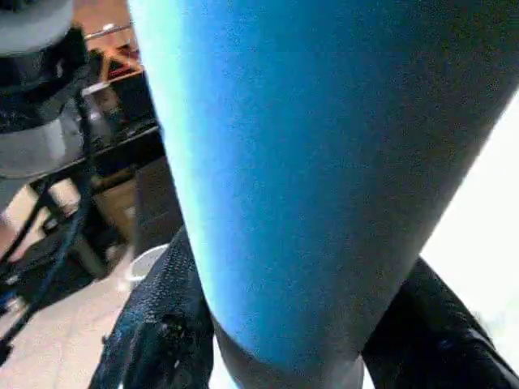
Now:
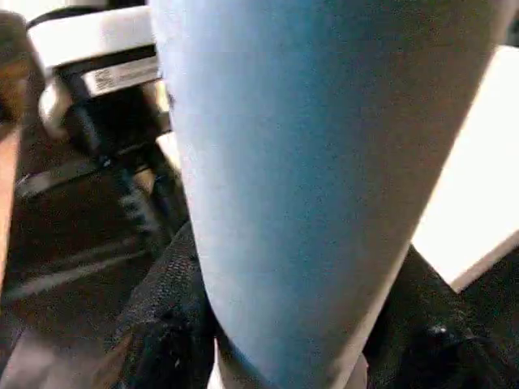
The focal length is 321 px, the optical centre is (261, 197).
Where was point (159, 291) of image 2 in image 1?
on the gripper
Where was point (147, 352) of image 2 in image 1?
on the gripper
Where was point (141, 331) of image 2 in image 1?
on the gripper
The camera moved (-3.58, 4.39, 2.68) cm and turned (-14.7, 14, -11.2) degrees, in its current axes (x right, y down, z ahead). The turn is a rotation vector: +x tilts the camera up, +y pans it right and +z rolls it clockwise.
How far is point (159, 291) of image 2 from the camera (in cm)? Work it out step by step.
In image 1: it moves with the camera, so can't triangulate
Estimated depth: about 7.0 cm
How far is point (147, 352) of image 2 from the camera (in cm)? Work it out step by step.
In image 1: it moves with the camera, so can't triangulate
Estimated depth: about 5.8 cm
